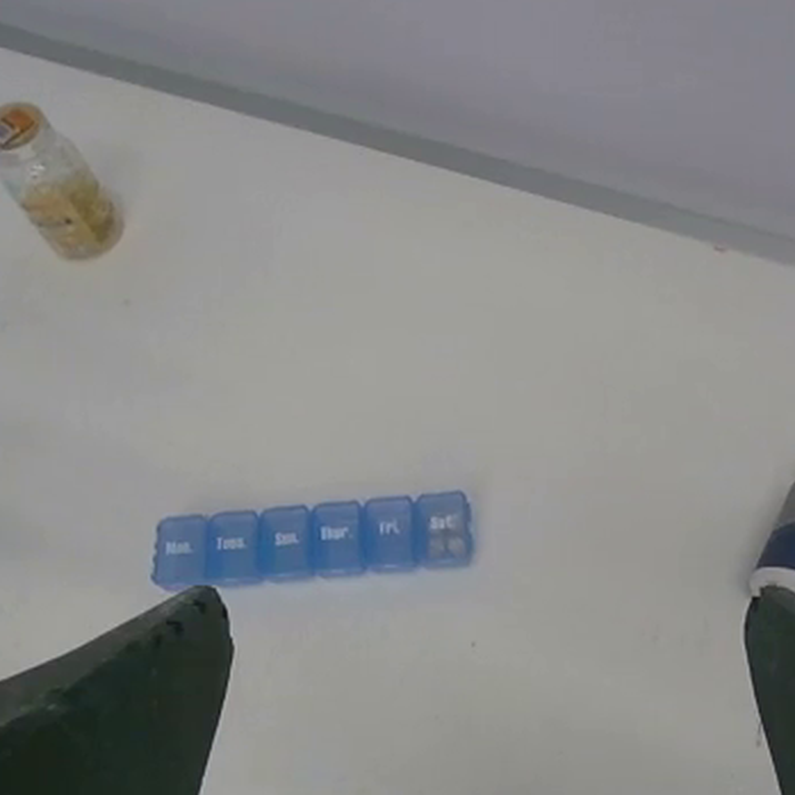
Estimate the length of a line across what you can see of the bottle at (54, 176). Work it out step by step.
True size: about 5.0 cm
Endpoints: (18, 204), (81, 156)
Apparent size = sqrt((81 - 18)^2 + (204 - 156)^2) = 79 px
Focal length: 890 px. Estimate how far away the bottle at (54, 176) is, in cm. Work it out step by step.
Depth = focal length * true size / apparent size = 890 * 5.0 / 79 = 56.3 cm
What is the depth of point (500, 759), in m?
0.439
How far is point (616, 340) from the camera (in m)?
0.540
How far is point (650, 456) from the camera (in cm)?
50.4
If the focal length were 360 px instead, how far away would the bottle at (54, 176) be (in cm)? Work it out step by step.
Depth = focal length * true size / apparent size = 360 * 5.0 / 79 = 22.8 cm
